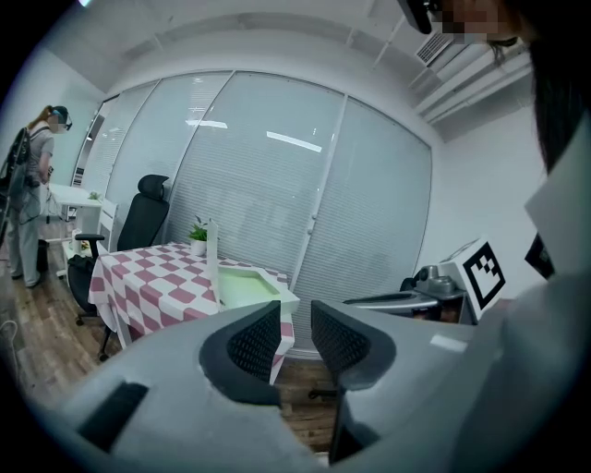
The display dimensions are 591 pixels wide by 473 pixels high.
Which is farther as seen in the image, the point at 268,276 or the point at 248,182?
the point at 248,182

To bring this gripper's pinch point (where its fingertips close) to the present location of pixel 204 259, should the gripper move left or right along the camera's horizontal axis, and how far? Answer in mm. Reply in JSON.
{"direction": "left", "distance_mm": 538}

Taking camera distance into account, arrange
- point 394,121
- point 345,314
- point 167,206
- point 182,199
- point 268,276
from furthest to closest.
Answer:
point 394,121
point 182,199
point 167,206
point 268,276
point 345,314

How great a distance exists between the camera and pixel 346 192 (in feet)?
3.21

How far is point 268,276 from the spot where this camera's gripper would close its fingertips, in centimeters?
56.6

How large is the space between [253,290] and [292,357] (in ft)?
3.08

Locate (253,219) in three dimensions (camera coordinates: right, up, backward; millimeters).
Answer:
(-291, 101, -923)

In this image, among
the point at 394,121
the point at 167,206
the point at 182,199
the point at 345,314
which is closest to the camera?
the point at 345,314

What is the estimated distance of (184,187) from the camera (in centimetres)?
85.3

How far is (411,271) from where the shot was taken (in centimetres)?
107.5

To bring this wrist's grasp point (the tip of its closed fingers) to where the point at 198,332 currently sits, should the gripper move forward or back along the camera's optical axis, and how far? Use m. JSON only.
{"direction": "back", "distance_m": 0.054}

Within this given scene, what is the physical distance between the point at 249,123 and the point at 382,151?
3.704 ft

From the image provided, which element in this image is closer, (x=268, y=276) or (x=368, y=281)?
(x=268, y=276)

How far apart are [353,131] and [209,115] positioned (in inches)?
47.78

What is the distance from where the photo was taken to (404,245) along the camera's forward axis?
41.43 inches

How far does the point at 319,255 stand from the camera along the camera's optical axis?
3.202 ft

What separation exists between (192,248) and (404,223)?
1.60 m

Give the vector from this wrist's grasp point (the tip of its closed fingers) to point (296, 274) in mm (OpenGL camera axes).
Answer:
(-3, -231, -842)

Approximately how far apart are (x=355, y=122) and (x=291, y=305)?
143.7 centimetres

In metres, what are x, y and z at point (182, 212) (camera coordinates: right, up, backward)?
(-0.844, 0.158, -0.863)

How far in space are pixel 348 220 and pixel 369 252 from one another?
315mm

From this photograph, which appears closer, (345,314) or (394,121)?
(345,314)

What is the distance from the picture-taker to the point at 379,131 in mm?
996

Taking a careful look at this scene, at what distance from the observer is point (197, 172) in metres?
0.86

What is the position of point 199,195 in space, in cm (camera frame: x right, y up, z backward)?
(-69.4, 28.1, -87.2)

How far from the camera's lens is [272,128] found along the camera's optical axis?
2.963 feet

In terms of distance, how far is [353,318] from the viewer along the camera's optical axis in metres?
0.07
